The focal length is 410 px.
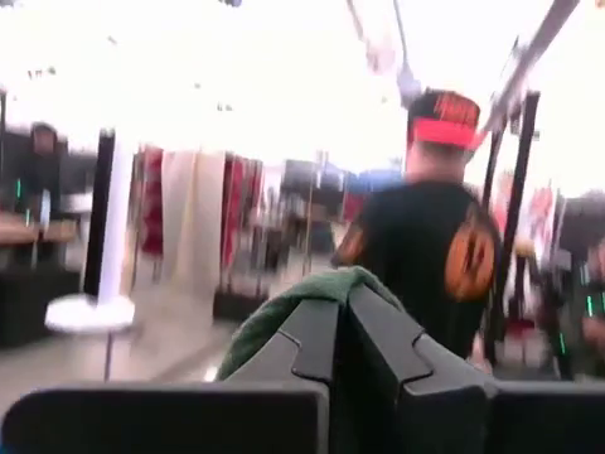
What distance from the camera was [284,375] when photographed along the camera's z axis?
60 millimetres

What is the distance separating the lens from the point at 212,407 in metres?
0.034

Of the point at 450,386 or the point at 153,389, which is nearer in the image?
the point at 153,389

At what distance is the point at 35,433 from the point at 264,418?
2.0cm

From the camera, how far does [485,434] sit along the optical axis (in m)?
0.038

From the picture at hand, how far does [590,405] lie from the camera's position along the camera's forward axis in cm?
3.4

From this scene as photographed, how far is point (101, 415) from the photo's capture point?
0.114 ft

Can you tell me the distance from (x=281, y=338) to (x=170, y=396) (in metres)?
0.038

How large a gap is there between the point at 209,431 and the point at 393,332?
46 millimetres

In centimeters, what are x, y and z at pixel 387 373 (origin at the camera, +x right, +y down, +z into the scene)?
(1.4, 2.4, 6.5)

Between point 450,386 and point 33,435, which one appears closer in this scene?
point 33,435

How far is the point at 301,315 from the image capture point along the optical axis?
0.267 ft

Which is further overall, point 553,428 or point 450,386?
point 450,386

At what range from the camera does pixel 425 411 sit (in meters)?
0.051

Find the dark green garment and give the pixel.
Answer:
(276, 320)

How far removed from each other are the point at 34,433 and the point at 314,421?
2.4 cm

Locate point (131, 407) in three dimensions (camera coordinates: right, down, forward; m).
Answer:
(-0.015, 0.015, 0.034)

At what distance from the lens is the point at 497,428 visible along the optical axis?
3.6 cm
